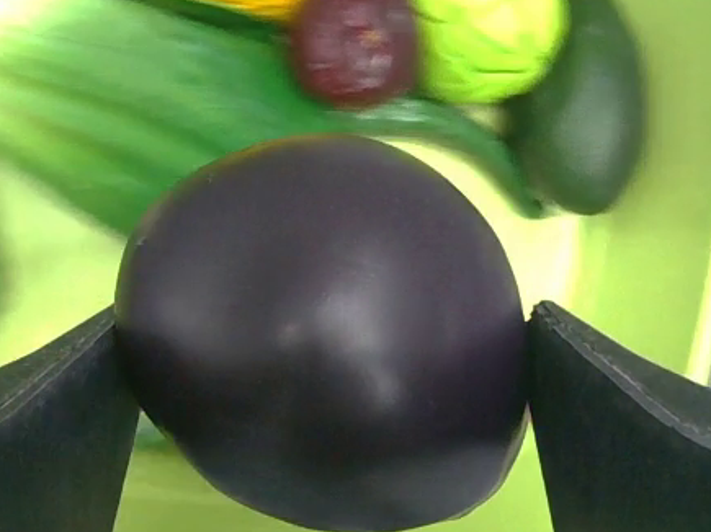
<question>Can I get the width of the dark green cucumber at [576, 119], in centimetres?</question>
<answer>4.9 cm.</answer>
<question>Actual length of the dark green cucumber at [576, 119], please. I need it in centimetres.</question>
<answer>7.8 cm.</answer>
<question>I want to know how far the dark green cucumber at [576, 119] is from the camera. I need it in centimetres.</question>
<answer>28.6 cm.</answer>
